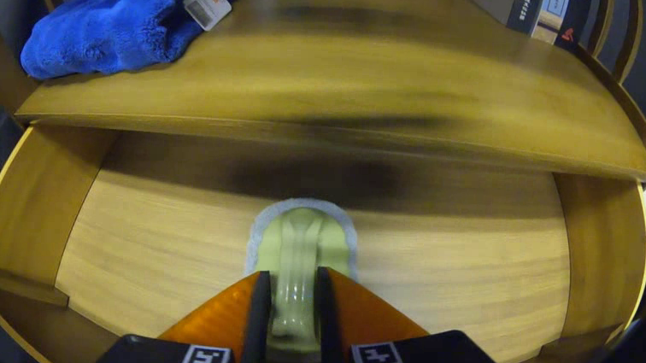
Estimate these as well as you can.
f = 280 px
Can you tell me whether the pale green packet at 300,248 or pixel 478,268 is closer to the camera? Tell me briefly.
That's the pale green packet at 300,248.
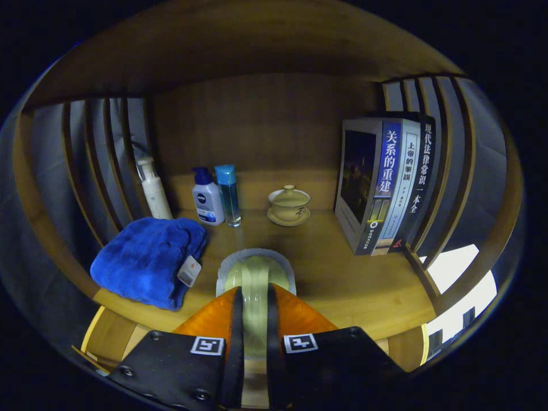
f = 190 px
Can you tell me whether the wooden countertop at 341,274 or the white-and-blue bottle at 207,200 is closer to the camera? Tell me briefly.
That's the wooden countertop.
